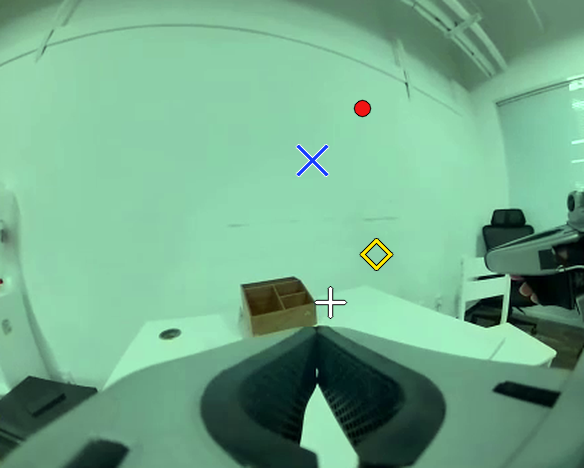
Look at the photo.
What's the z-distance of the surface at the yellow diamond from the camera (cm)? 113.8
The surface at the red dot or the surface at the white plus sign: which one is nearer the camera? surface at the white plus sign
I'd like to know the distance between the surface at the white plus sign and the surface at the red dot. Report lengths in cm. 113.5
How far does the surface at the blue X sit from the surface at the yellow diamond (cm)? 66.0
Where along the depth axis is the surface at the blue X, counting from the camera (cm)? 98.4
